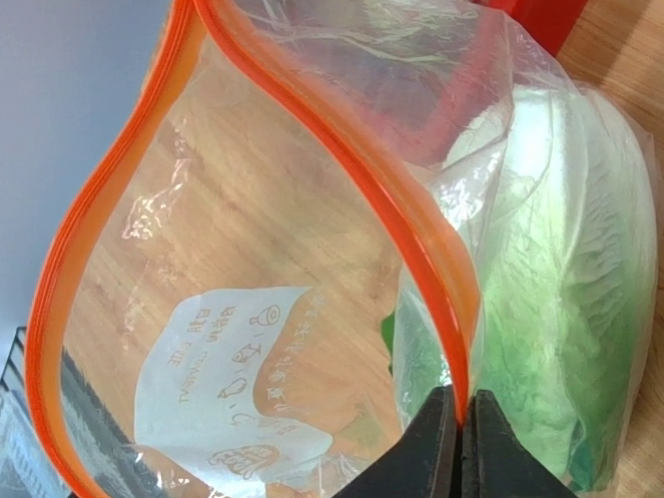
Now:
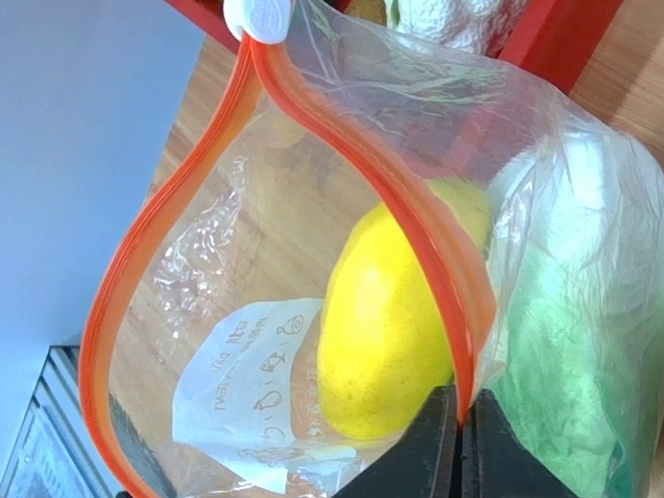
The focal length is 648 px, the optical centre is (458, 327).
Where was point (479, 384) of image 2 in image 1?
moved
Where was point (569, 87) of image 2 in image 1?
[556, 48]
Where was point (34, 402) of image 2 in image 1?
[3, 385]
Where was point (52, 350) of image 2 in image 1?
[20, 331]
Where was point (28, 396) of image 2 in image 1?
out of view
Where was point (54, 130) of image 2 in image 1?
[12, 99]
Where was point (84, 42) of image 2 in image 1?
[40, 4]
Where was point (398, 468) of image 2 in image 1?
on the gripper
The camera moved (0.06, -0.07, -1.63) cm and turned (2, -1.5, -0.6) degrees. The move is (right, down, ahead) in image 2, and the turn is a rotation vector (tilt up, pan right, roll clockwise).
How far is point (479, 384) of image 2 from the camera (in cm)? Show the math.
In image 1: it moved, so can't triangulate
Depth: about 13.1 cm
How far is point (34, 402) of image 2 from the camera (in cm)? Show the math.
In image 1: (3, 385)
Lens distortion: small
Without the rotation = (3, 385) rotated by (-2, 1.5, 0.6) degrees = (26, 402)
Disparity in x = 26 - 34 = -8 px, too small to triangulate
Depth: about 74.0 cm
